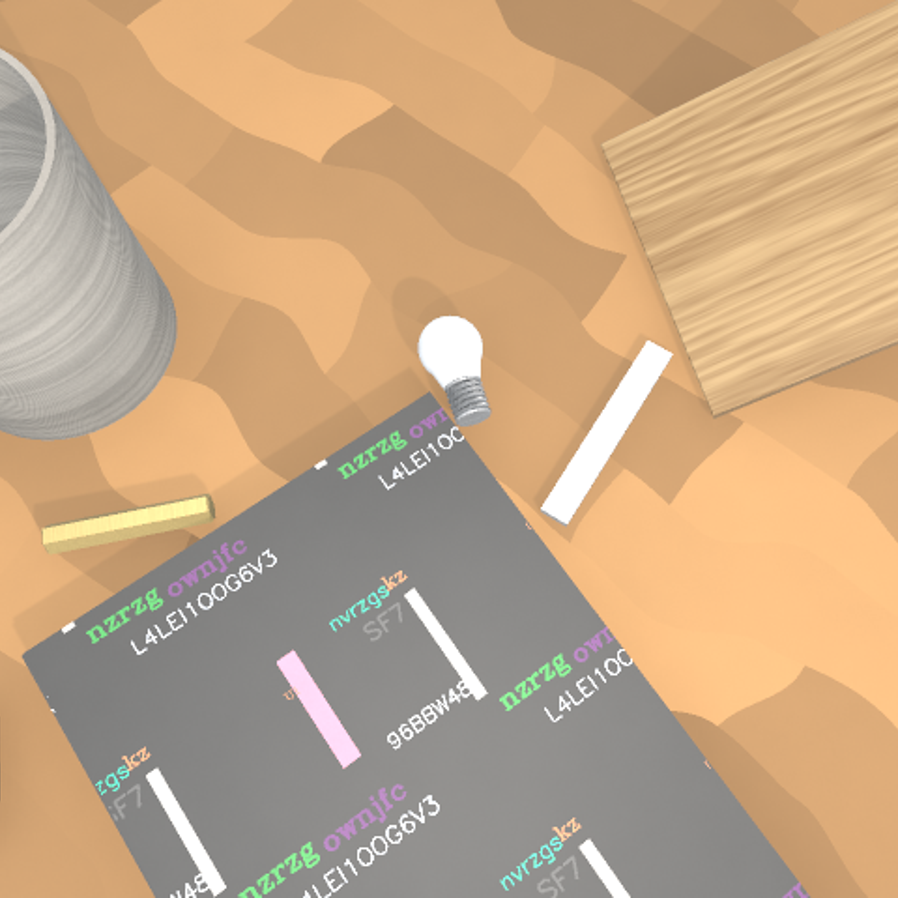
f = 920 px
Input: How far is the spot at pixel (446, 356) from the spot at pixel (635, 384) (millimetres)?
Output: 62
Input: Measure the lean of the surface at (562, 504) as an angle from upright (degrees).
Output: 89
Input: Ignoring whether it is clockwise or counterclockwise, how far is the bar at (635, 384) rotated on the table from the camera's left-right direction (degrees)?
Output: 57
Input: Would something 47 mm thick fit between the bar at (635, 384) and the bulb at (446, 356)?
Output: no
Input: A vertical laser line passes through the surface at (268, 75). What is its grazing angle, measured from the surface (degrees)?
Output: 90
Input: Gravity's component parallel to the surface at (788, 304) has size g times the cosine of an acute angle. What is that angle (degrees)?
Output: 69
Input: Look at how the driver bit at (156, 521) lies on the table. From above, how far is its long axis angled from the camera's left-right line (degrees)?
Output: 11
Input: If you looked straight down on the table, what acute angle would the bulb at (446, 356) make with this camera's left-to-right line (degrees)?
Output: 73
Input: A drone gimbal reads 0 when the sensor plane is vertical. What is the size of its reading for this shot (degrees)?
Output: 70
